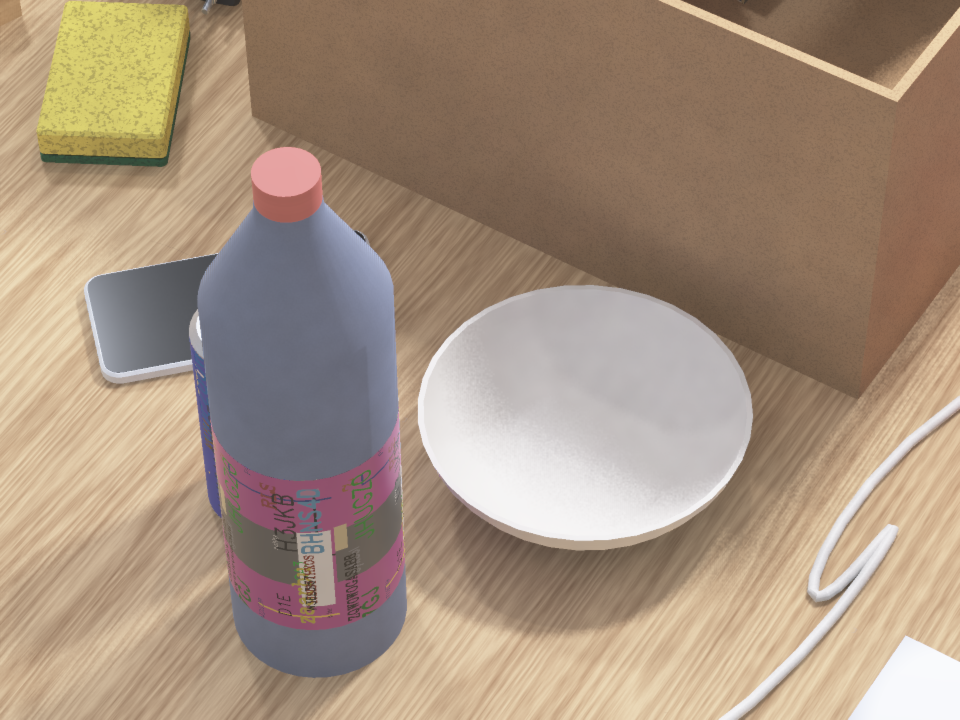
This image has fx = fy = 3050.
<question>what's the gap in depth from the bottle at pixel (305, 428) to the sponge at pixel (114, 84)
(Unit: m) Round it.</question>
<answer>0.4 m</answer>
<question>From the camera, how far is the bowl at pixel (585, 416)? (Unit: m) Round it.</question>
<answer>1.6 m</answer>
<question>Give me the direct distance from the bowl at pixel (585, 416) to the sponge at pixel (114, 84). (Unit: m) Round it.</question>
<answer>0.4 m</answer>
<question>Does pixel (253, 568) appear closer to the camera than pixel (861, 61) in this picture? Answer yes or no.</question>
<answer>yes</answer>
